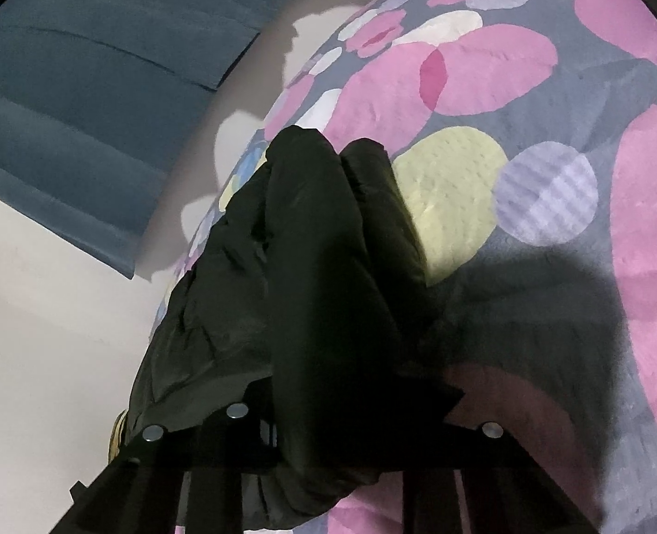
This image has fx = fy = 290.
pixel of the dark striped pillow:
dark striped pillow not visible
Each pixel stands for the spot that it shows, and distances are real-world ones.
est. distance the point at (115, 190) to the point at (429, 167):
0.779 m
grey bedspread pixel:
(550, 299)
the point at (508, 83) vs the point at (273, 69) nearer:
the point at (508, 83)
